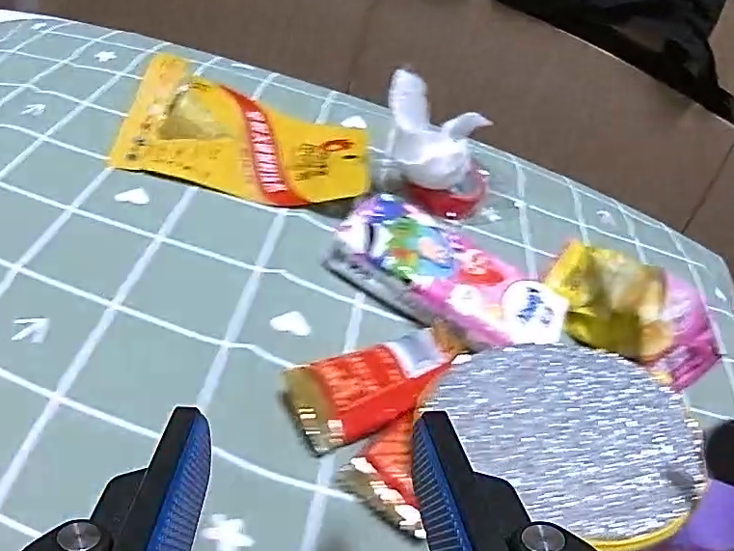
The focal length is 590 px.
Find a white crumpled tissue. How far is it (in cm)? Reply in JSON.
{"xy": [431, 148], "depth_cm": 30.5}
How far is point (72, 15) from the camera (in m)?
0.769
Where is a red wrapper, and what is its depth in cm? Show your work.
Pixel: (364, 399)
Opposite edges: (357, 349), (387, 429)
Size in the image = sqrt((387 - 357)**2 + (429 - 349)**2) = 85 px
Actual size ~ 3.1 cm
Depth = focal length * actual size / size in the image = 590 * 3.1 / 85 = 21.5 cm
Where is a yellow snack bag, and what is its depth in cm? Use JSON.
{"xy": [238, 143], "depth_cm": 34.0}
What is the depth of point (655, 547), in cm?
15.8
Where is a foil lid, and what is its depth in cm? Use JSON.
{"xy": [576, 452], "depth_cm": 17.0}
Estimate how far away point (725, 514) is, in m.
0.171
